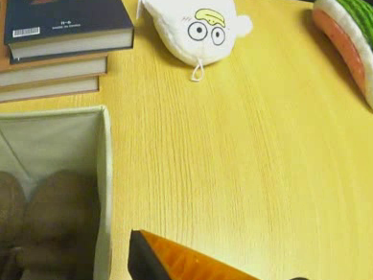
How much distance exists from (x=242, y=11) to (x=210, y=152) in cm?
40.1

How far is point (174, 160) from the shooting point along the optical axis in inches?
16.52

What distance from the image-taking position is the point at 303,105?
0.523 metres

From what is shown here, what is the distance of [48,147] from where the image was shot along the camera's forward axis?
0.269 meters

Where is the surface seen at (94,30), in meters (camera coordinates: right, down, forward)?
(-0.105, -0.155, 0.353)

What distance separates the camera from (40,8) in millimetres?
362

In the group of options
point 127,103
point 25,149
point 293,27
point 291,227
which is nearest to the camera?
point 25,149

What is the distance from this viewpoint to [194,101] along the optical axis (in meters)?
0.477

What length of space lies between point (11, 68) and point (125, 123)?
180mm

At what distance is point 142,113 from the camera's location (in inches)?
17.73

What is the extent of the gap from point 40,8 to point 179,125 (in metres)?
0.271

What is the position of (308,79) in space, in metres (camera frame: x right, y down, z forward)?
(0.244, -0.117, 0.561)

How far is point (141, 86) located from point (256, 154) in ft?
0.690

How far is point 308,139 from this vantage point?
0.485 metres

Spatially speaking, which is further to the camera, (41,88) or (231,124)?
(231,124)

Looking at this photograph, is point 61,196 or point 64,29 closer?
point 61,196

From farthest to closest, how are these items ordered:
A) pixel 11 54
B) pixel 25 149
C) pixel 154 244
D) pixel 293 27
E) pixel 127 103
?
pixel 293 27 > pixel 127 103 > pixel 11 54 > pixel 25 149 > pixel 154 244

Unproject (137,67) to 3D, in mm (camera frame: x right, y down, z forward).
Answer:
(-75, -134, 494)

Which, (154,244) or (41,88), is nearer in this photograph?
(154,244)

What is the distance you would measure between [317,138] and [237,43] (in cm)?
24.6

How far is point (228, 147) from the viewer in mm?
447

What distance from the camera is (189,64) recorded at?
493 mm

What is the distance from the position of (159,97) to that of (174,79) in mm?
48
